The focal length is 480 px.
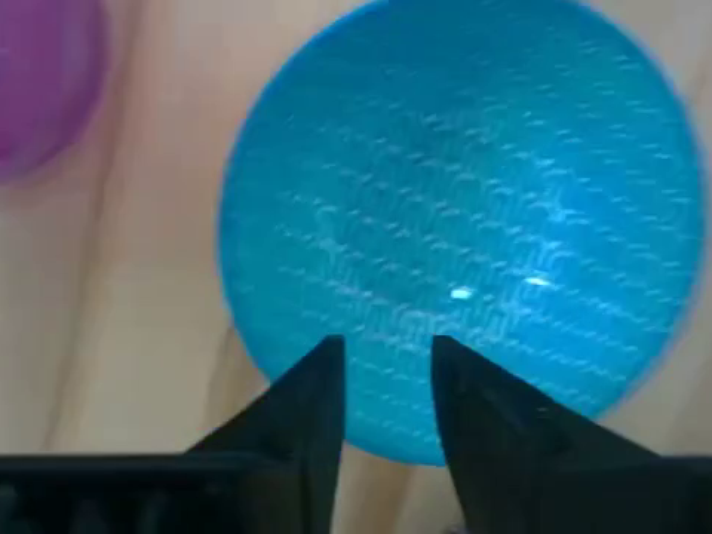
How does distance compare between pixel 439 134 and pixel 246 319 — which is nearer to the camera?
pixel 246 319

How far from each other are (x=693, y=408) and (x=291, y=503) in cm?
23.3

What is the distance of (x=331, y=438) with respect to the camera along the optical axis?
0.076m

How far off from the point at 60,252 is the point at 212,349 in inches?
2.81

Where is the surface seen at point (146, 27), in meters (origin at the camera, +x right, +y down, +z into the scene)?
(-0.077, -0.087, 0.173)

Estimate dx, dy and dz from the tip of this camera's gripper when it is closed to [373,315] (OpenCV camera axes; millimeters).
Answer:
(-2, -3, 64)

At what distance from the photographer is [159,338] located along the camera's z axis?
197 mm

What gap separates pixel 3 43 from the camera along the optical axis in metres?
0.172

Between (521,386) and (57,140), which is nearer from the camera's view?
(521,386)

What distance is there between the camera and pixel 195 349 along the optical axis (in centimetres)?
19.9

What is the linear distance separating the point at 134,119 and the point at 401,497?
196mm

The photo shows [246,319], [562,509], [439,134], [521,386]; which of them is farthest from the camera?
[439,134]

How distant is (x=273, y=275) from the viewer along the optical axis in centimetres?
15.6

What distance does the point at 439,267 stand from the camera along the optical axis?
18.1cm

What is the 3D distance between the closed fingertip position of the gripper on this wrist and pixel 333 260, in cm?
6.6

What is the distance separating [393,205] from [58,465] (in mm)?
150

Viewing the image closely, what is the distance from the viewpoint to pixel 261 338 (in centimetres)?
15.1

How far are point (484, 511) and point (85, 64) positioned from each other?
190mm

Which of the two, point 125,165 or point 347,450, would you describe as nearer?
point 125,165

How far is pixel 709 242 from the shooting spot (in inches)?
7.90

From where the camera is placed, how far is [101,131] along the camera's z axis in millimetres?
180

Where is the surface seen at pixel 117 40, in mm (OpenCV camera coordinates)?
(-87, -83, 174)

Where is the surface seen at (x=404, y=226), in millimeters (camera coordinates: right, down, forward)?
(18, -15, 177)

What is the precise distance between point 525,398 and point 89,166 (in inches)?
7.00

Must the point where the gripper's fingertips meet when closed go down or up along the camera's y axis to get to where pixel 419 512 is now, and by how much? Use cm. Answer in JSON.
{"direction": "down", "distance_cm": 9.3}

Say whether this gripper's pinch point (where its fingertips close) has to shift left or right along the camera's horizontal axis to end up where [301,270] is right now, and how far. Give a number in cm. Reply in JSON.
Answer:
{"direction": "left", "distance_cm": 2.6}

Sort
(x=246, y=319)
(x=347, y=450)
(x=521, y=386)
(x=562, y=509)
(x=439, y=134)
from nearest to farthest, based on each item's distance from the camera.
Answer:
(x=562, y=509) → (x=521, y=386) → (x=246, y=319) → (x=439, y=134) → (x=347, y=450)
